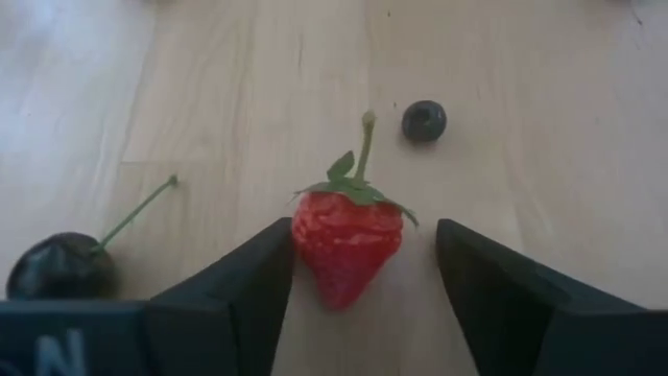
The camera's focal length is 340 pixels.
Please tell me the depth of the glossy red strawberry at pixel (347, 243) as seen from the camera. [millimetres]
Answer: Roughly 83 mm from the viewpoint.
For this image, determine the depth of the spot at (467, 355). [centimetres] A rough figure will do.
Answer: Around 9 cm.
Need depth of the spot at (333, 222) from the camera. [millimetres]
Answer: It's 82 mm away.
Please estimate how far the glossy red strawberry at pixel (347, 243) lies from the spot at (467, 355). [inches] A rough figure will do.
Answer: Looks like 2 in.
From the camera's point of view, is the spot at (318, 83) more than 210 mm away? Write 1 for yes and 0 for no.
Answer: 0
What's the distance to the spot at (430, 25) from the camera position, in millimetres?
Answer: 138 mm or so.
